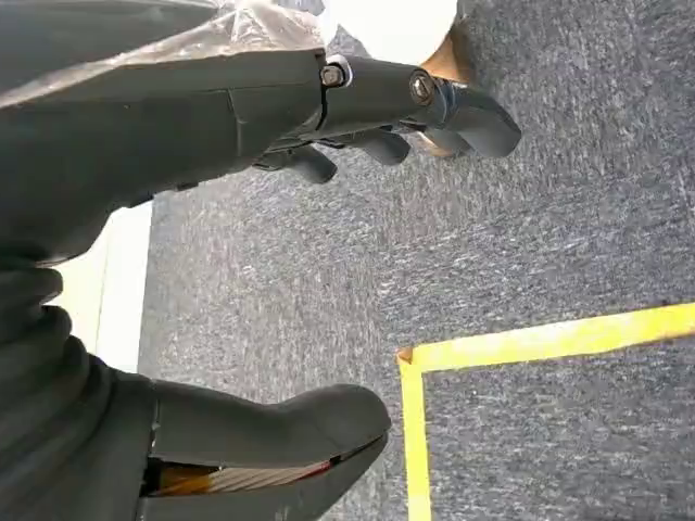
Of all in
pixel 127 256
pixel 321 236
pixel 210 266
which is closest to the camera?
pixel 321 236

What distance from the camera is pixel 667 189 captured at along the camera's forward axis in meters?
0.490

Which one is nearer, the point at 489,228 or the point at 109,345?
the point at 489,228

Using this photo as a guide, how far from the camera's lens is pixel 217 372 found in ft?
3.389

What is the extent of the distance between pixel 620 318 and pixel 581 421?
0.127 metres

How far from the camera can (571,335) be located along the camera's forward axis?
21.16 inches

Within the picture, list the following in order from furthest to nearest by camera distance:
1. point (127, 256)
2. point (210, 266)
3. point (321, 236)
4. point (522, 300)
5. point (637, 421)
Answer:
point (127, 256), point (210, 266), point (321, 236), point (522, 300), point (637, 421)

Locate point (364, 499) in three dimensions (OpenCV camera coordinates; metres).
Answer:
(0.027, 0.367, 0.706)

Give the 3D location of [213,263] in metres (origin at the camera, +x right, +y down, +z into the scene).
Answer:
(-0.313, 0.007, 1.122)

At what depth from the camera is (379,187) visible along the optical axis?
797mm

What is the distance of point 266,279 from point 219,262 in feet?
0.612

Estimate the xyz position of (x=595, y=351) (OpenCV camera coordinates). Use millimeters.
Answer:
(287, 105, 515)

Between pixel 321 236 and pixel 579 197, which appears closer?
pixel 579 197

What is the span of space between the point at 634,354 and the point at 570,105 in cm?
32.1

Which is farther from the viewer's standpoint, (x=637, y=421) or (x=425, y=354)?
(x=425, y=354)

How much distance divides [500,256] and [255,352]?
548 millimetres

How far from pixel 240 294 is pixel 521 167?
0.651 metres

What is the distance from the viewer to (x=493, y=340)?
0.606 m

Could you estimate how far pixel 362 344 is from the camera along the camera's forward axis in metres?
0.765

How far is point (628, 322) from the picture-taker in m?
0.497

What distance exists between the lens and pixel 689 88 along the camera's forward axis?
489 millimetres

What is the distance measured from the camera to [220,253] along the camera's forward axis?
1.109 meters

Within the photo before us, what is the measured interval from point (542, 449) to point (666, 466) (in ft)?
0.427
